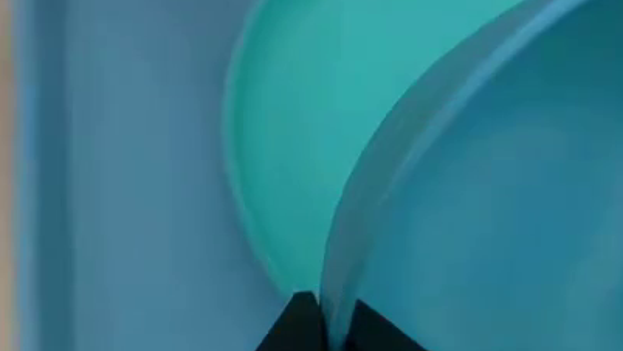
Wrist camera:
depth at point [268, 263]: 10 in.
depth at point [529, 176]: 5 in.
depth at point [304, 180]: 10 in.
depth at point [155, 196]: 10 in.
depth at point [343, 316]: 3 in.
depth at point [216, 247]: 10 in.
